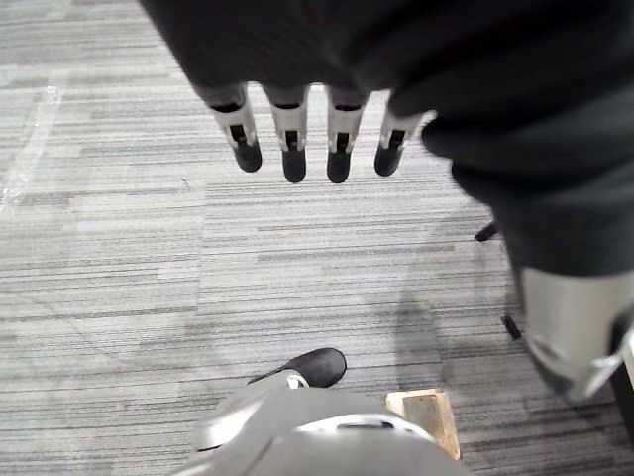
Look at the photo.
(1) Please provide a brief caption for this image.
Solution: Robot hand above a streaked surface
(2) how far away is the grey plank floor at (119, 248) from the camera in this shot
Use a full sentence.
Solution: Looking through the camera, the grey plank floor at (119, 248) is about 558 millimetres away.
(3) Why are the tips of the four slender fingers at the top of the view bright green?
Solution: They are black, not green.
(4) What is the distance between the camera and point (25, 459)? Tell me briefly.
Solution: The distance from the camera to point (25, 459) is 447 millimetres.
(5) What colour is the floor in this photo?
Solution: The floor is grey with darker streaks.
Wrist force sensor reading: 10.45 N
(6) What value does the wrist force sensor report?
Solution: The wrist force sensor reports 10.45 N.
